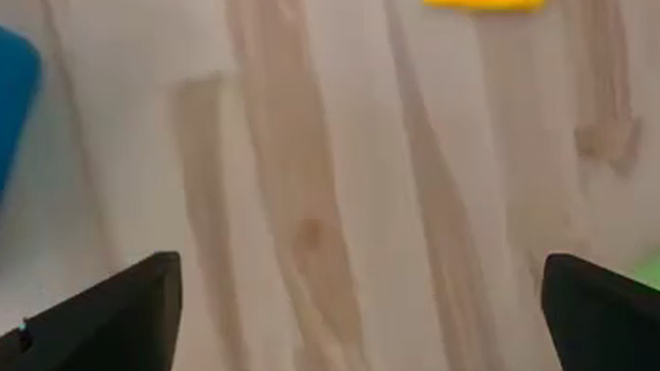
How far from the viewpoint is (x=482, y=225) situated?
0.395 m

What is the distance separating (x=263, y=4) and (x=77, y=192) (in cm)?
16.7

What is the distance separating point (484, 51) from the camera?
38.0cm

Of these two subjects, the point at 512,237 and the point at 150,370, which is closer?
the point at 150,370

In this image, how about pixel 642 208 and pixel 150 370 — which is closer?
pixel 150 370

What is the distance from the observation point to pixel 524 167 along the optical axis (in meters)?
0.391

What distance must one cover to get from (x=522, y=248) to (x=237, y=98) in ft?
0.678

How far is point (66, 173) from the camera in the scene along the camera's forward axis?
0.380 meters

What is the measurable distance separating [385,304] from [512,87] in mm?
161

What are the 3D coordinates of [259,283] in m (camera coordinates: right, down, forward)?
(-0.046, 0.064, 0.395)

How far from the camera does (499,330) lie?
405mm

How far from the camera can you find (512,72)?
15.05 inches

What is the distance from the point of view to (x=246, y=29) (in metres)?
0.373

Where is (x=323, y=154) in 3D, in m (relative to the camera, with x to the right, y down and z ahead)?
(-0.005, -0.020, 0.385)

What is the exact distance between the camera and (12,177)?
0.379 meters

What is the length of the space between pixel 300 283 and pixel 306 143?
0.300 feet

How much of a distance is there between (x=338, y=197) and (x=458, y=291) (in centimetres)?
10.0

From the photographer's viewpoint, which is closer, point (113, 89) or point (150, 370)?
point (150, 370)

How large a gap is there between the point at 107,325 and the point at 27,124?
1.133ft

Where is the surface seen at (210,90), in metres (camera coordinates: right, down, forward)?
(-0.075, -0.059, 0.377)

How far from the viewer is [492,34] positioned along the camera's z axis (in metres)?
0.379
